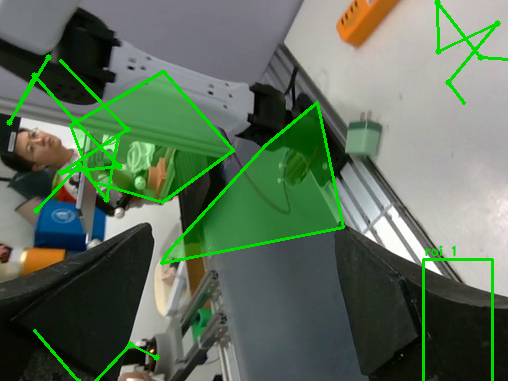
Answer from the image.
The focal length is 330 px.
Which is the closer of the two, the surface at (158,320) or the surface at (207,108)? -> The surface at (207,108).
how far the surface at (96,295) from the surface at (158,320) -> 153.1 cm.
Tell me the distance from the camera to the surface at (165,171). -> 149.9 cm.
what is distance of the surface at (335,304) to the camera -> 47.7 cm.
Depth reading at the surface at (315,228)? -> 54.7 cm.
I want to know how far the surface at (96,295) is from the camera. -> 9.8 cm.
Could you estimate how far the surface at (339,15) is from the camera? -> 58.0 cm.
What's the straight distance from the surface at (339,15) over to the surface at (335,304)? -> 48.6 cm.
